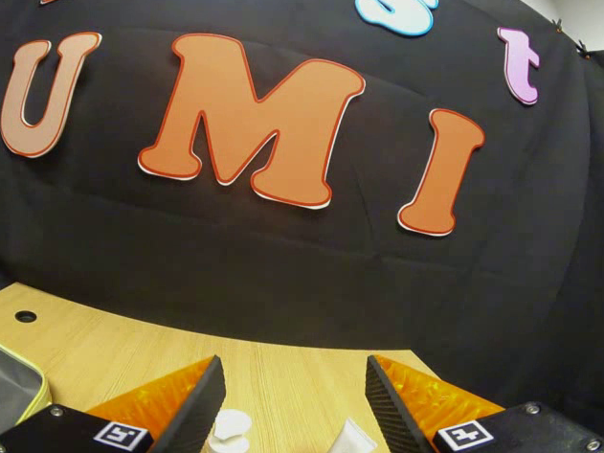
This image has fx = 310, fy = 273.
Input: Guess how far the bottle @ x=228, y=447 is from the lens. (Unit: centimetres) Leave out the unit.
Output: 22.9
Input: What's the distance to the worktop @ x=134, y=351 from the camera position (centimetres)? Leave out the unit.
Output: 49.3
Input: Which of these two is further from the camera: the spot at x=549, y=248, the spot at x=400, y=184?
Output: spot at x=549, y=248
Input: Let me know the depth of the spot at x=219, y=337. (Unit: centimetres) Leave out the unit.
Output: 64.0
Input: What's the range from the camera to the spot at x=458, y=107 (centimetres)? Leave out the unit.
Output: 55.3
